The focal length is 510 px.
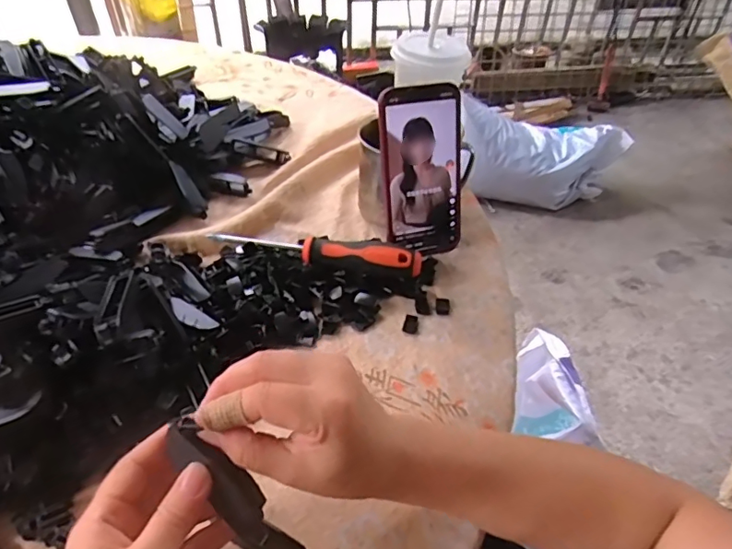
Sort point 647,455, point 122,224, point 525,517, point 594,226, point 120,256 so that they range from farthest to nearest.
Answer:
point 594,226 > point 647,455 > point 122,224 > point 120,256 > point 525,517

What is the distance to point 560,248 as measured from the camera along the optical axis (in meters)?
1.51

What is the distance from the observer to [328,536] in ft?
1.06

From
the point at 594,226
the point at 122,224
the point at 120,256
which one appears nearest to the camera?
the point at 120,256

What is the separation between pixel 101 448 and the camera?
13.82 inches

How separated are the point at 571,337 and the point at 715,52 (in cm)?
85.2

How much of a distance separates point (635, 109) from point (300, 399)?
6.163ft

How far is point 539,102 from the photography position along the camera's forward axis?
1920mm

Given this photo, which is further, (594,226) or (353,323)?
(594,226)

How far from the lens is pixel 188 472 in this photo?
266 millimetres

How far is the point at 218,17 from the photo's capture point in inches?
75.49

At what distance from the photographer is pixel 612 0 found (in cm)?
160.3

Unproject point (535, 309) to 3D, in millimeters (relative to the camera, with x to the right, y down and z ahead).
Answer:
(465, 97, 1413)

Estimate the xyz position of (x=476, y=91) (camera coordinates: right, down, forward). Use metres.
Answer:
(0.413, -0.687, 1.930)

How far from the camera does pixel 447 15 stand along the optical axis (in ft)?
5.95

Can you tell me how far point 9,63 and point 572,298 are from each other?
51.89 inches

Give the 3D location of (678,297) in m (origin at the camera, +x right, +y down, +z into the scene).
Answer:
(0.898, 0.065, 1.476)

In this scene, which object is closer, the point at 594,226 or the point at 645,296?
the point at 645,296

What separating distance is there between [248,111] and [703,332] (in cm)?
136.1

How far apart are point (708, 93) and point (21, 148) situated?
6.300 feet

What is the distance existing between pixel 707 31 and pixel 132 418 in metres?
1.84

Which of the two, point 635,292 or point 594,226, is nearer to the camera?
point 635,292

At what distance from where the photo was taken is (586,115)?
1.84m
